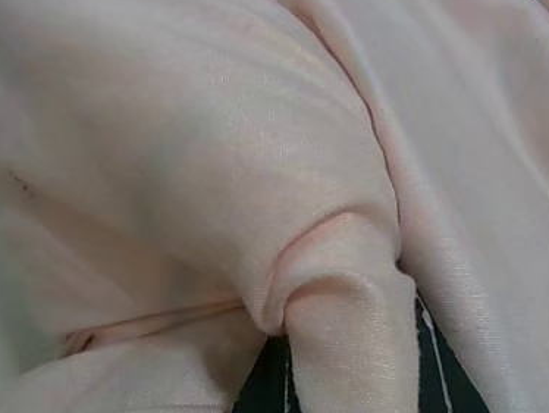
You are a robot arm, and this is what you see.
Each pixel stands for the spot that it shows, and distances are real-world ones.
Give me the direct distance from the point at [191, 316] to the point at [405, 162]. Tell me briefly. Straight line: 0.050 meters.
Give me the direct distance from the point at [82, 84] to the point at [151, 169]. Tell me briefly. Straight line: 0.022 meters.
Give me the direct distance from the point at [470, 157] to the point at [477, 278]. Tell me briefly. Straight line: 0.038 meters.
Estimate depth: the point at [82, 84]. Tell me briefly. 0.105 meters or so.
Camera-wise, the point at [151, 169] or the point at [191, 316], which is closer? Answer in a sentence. It looks like the point at [151, 169] is nearer.
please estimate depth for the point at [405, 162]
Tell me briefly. Roughly 0.106 meters from the viewpoint.
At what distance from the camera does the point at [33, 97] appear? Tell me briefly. Approximately 0.117 meters.
